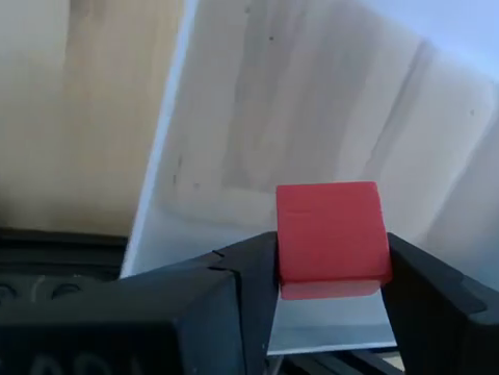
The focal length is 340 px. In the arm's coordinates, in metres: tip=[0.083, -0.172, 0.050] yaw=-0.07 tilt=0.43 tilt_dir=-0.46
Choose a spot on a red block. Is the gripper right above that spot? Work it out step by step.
Red block: at (331, 234)
Going straight down, the gripper lands at: (328, 249)
Offset right in the image ≈ -0.005 m
Offset up in the image ≈ 0.015 m
Image right, in the arm's axes = (cos(yaw), sin(yaw)) = (cos(-0.07), sin(-0.07)) = (0.998, -0.070)
Image up, in the arm's axes = (-sin(yaw), cos(yaw)) = (0.070, 0.998)
Move = offset right × image right + offset up × image up = -0.005 × (0.998, -0.070) + 0.015 × (0.070, 0.998) = (-0.004, 0.015) m
New position = tip + move = (0.083, -0.172) + (-0.004, 0.015) = (0.079, -0.157) m
Length of the move = √((-0.004)² + 0.015²) = 0.016 m
Lined up (within 0.02 m)? 0.016 < 0.02, so yes
